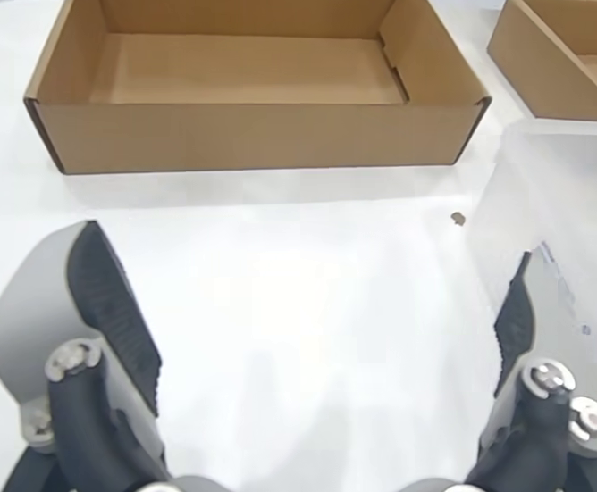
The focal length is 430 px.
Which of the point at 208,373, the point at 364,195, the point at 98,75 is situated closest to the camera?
the point at 208,373

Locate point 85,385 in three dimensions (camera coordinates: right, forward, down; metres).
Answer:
(-0.040, 0.079, 0.026)

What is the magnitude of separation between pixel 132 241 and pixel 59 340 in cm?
21.3

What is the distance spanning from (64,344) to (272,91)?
13.74 inches

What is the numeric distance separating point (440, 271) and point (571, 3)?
1.261ft

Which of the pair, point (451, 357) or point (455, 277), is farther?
point (455, 277)

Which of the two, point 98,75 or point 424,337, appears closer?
point 424,337

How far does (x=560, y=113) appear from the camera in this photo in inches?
15.29

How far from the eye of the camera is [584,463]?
8.0cm

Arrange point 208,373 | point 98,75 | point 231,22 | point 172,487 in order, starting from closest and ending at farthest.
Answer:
point 172,487 < point 208,373 < point 98,75 < point 231,22

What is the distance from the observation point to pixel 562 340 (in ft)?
0.305

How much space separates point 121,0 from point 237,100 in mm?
152

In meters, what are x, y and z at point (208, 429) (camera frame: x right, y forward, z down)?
(-0.048, 0.226, 0.097)

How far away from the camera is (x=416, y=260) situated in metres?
0.307

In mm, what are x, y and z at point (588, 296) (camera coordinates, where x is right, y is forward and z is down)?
(133, 194, 23)

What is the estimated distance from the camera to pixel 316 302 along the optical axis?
278 millimetres

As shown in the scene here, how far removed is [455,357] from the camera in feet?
0.880

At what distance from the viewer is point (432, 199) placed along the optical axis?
1.124 ft

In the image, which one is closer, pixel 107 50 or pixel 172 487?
pixel 172 487

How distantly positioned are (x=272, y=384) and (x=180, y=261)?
0.331 ft

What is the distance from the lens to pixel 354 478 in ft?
0.727

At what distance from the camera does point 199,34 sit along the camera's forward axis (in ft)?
1.408

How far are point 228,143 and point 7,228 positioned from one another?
0.530ft
